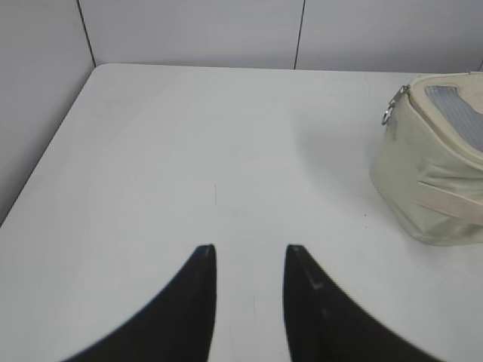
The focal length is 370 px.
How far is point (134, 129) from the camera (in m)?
0.576
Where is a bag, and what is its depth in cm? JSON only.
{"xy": [429, 167], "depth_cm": 38.1}
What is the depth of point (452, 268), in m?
0.413
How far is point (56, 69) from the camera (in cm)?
59.6
